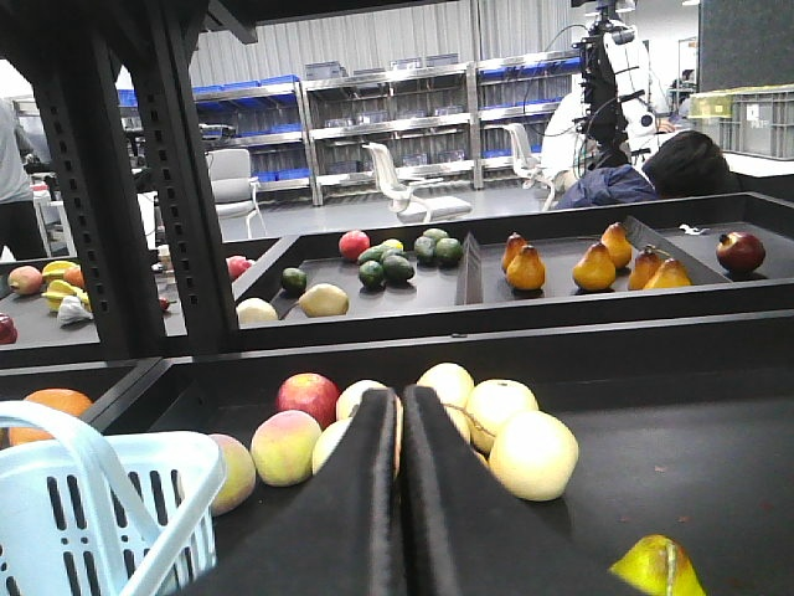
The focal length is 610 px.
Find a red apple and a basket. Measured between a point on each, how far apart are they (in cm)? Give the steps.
Red apple: at (740, 251), depth ~ 111.0 cm
Basket: at (106, 515), depth ~ 32.2 cm
Offset in the image plane ~ 78.9 cm
Depth offset = 111.0 - 32.2 = 78.8 cm
Total distance = sqrt(offset in the image plane**2 + depth offset**2) = sqrt(78.9**2 + 78.8**2) = 111.5 cm
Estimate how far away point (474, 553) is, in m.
0.07
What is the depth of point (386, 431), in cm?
9.6
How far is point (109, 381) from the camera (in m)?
0.87
